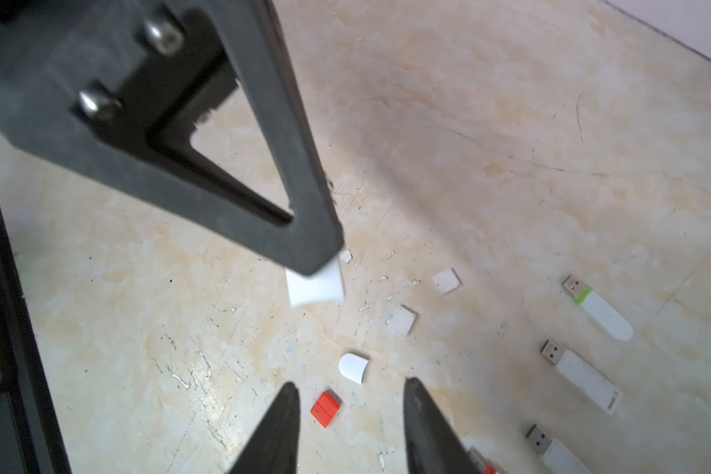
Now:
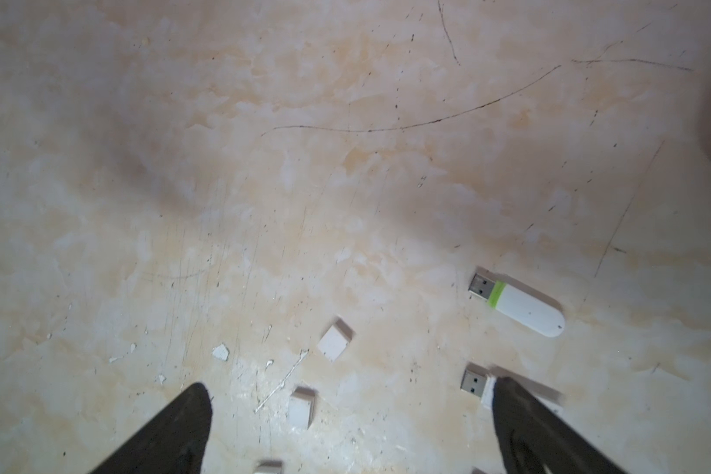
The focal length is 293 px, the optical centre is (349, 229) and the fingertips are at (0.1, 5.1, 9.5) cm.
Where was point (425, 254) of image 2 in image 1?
[532, 250]
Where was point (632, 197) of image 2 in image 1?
[692, 271]
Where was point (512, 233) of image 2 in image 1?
[601, 261]
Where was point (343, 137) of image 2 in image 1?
[488, 152]
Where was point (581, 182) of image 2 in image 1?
[657, 247]
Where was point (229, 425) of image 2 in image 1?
[332, 312]
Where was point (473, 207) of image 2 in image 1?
[575, 233]
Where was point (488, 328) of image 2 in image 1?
[570, 319]
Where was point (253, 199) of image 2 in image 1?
[407, 163]
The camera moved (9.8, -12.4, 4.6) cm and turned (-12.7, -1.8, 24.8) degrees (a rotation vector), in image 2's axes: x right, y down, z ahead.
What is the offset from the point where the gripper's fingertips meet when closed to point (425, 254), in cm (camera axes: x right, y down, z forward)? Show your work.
Match in image 1: (532, 250)
Lens distortion: small
Without the rotation = (532, 250) rotated by (12.7, 1.8, -24.8) degrees = (529, 100)
Disparity in y = 100 − 254 = -154 px
Pixels from centre = 100 − 229 = -129 px
Depth = (focal length × move down − pixels from centre × move ahead) / disparity = (293 × (-12.4) − (-129) × 4.6) / (-154) = (-3633.2 − (-593.4)) / (-154) = -3039.8 / (-154) = 19.7 cm
Right of the camera = (x − centre x) × depth / focal length = (425 − 349) × 19.7 / 293 = 5.1 cm
Down from the camera = (y − centre y) × depth / focal length = (254 − 229) × 19.7 / 293 = 1.7 cm
Offset = (right, down, depth) − fingertips = (5.1, 1.7, 19.7) − (0.1, 5.1, 9.5) = (5.0, -3.4, 10.2) cm
Would closing now pinch that exact spot? no
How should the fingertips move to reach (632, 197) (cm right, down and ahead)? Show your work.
Match in image 1: (692, 271)
Lens distortion: small
Without the rotation = (692, 271) rotated by (12.7, 1.8, -24.8) degrees = (703, 45)
Disparity in y = 45 − 197 = -152 px
Pixels from centre = 45 − 229 = -184 px
Depth = (focal length × move down − pixels from centre × move ahead) / disparity = (293 × (-12.4) − (-184) × 4.6) / (-152) = (-3633.2 − (-846.4)) / (-152) = -2786.8 / (-152) = 18.3 cm
Right of the camera ≈ 17.8 cm
Down from the camera ≈ -1.8 cm
Offset = (right, down, depth) − fingertips = (17.8, -1.8, 18.3) − (0.1, 5.1, 9.5) = (17.7, -6.9, 8.8) cm
Would closing now pinch that exact spot? no
